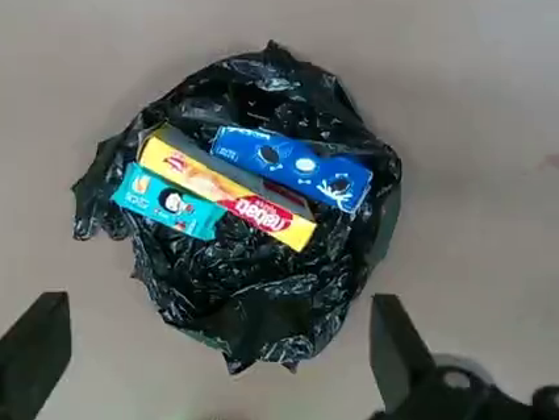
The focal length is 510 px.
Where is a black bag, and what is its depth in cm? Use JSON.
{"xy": [258, 299], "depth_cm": 63.6}
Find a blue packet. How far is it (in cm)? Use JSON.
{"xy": [337, 181], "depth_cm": 56.1}
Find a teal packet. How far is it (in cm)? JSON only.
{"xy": [145, 194], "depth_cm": 59.4}
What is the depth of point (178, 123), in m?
0.575
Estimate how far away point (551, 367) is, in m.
0.686
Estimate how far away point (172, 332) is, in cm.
68.4
